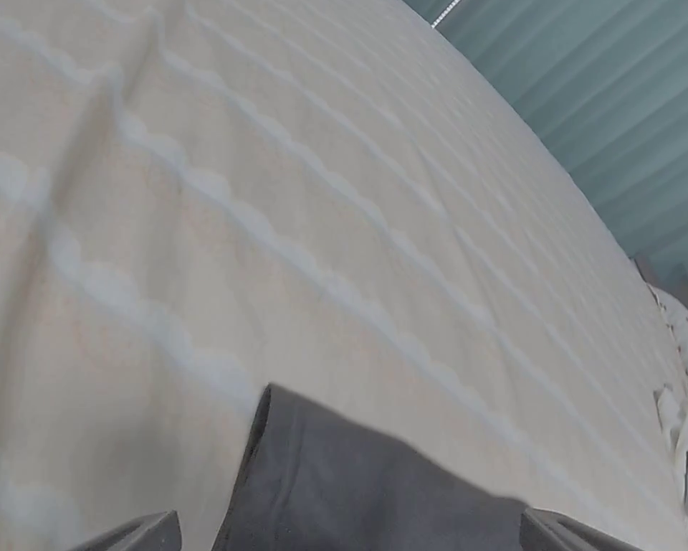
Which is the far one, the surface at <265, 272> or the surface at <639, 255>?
The surface at <639, 255>
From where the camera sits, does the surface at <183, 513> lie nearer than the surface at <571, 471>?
Yes
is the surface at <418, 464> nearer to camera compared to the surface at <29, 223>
No
